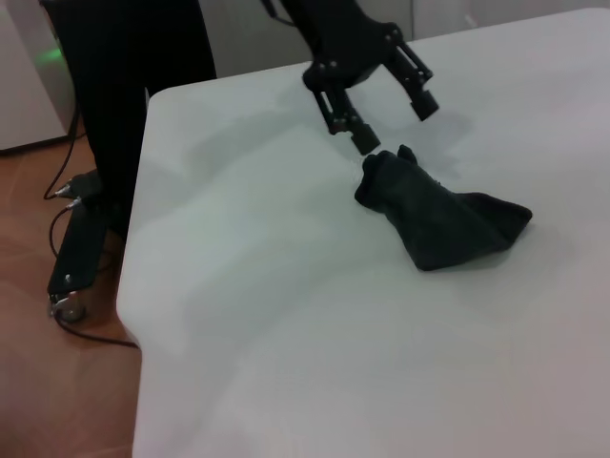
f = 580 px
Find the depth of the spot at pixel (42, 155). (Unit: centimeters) 209.2
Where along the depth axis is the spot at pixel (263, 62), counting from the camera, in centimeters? 218.6
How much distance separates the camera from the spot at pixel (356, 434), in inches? 12.8
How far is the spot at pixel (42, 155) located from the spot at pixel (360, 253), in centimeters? 195.4
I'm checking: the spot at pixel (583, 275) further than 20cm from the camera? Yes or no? Yes.
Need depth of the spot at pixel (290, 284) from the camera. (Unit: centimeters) 42.2
